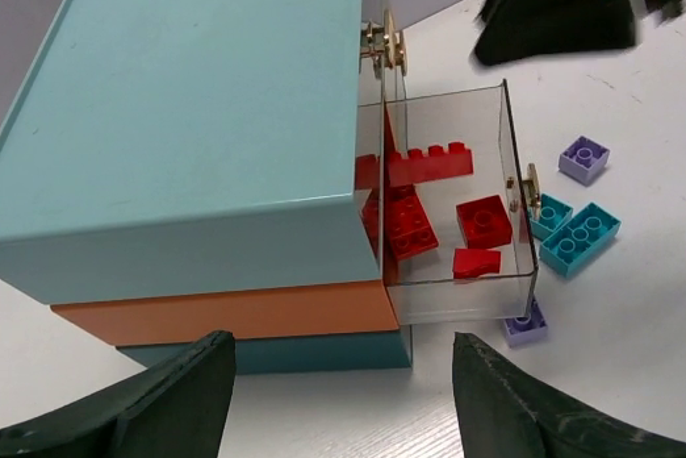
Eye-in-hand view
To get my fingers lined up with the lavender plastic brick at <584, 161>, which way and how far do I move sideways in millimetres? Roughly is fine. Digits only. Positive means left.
-212
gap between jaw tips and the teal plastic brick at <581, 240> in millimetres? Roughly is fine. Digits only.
353
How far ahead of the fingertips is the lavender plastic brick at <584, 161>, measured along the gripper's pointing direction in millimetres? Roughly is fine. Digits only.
311
